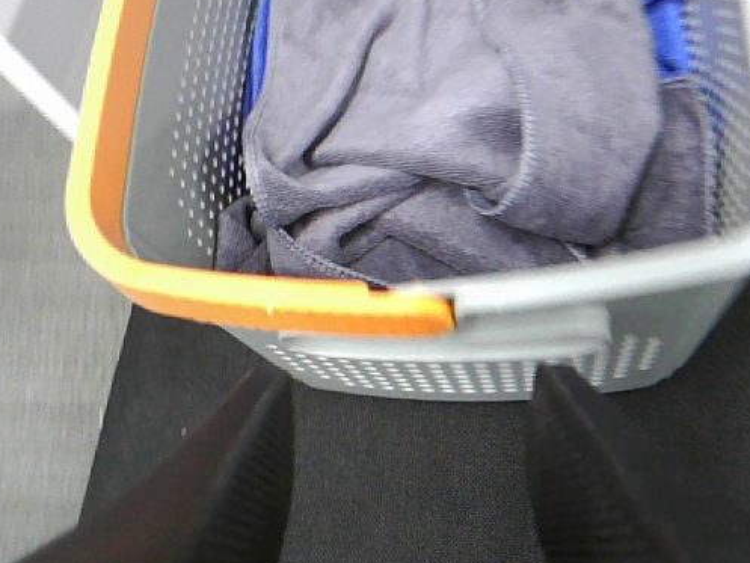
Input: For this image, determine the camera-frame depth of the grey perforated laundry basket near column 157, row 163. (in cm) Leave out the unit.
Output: 32.3
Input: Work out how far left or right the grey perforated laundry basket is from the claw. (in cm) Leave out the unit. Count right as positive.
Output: -10.5
